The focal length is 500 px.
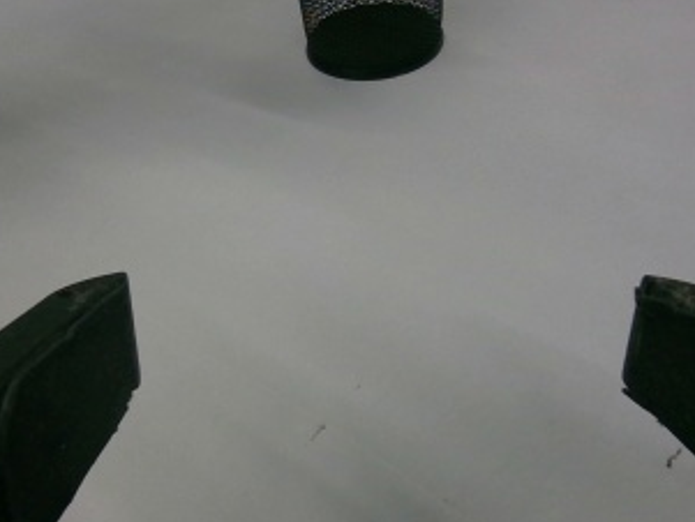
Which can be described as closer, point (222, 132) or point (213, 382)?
point (213, 382)

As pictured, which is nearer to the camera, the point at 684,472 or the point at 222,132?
the point at 684,472

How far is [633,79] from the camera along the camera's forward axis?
25.7cm

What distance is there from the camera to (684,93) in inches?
9.65

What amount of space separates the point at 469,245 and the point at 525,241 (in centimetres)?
2.1

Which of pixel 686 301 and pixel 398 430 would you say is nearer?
pixel 686 301

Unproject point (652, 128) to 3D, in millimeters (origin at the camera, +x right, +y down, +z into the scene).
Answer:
(139, -61, 232)

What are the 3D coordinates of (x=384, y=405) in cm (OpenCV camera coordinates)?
(1.2, 4.6, 16.1)

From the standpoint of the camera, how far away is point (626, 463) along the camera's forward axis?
0.471 ft

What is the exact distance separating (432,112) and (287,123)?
7.6 centimetres

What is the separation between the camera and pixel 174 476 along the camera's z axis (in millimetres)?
153

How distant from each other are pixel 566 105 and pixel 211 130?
0.599 feet

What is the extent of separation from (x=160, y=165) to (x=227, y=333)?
0.114 meters

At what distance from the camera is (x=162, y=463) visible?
15.6cm

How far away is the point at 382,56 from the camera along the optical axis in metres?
0.273

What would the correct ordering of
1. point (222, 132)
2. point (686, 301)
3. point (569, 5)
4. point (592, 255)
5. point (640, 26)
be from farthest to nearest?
point (569, 5), point (640, 26), point (222, 132), point (592, 255), point (686, 301)

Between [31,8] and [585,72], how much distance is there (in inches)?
16.83

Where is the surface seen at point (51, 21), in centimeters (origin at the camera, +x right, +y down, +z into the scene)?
(-23.2, -18.8, 38.3)

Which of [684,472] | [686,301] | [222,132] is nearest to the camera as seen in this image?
[686,301]

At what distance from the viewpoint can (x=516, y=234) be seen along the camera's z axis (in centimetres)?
20.0

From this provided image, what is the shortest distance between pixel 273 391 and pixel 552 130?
175 millimetres

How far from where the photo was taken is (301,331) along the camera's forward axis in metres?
0.182

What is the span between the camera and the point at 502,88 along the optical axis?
0.863 feet
